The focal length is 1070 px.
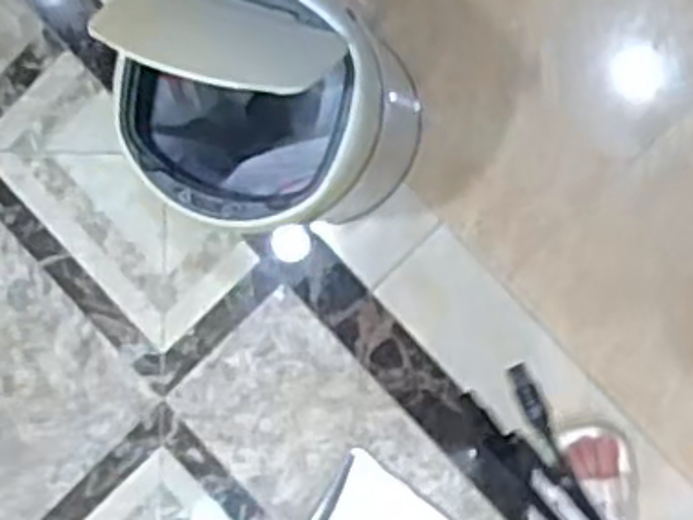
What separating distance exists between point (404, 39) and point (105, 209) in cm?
42.7

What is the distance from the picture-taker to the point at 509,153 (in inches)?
49.70

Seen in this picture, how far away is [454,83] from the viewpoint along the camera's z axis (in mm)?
1267

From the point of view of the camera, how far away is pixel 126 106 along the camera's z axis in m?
0.988

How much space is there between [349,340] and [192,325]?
0.194 meters

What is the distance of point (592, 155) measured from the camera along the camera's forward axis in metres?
1.243

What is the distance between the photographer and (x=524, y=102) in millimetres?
1257

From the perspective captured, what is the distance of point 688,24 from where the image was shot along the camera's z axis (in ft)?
3.966

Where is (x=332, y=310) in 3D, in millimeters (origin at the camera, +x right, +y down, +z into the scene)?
(-16, 62, 1317)

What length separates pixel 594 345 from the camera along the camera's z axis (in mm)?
1245

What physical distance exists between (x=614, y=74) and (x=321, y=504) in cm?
62.4

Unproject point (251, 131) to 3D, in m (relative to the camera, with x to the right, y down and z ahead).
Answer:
(-0.101, -0.137, 1.159)

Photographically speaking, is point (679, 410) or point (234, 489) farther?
point (234, 489)

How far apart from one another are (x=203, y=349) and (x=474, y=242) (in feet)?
1.187

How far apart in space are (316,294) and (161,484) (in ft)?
1.015

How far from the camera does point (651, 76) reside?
1.223 m

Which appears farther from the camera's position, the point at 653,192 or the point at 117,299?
the point at 117,299

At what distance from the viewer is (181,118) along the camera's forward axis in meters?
1.093

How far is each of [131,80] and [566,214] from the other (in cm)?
53.9

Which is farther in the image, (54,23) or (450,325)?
(54,23)

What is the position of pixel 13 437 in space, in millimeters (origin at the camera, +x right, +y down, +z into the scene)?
(-423, 227, 1420)
